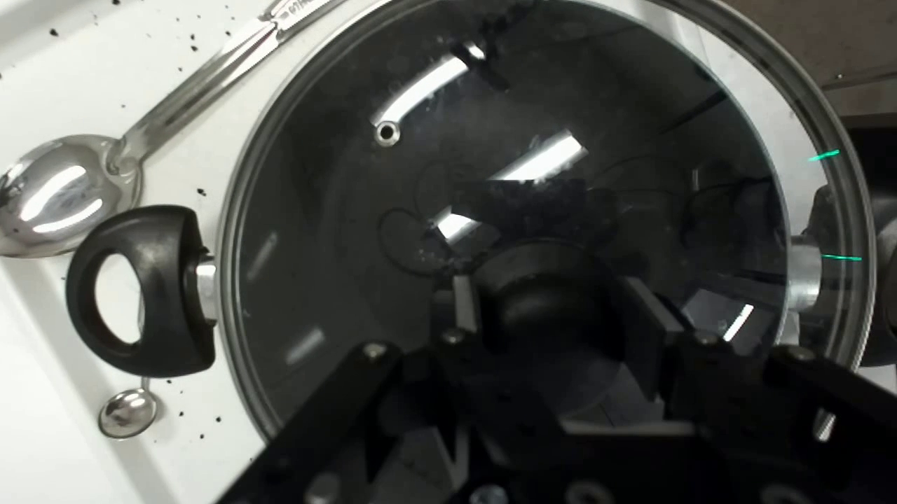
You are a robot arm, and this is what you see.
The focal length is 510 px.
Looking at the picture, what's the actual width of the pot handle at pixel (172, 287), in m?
0.059 m
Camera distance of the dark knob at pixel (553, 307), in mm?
161 mm
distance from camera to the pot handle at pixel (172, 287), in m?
0.233 m
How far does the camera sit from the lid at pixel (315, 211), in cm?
22.3 cm
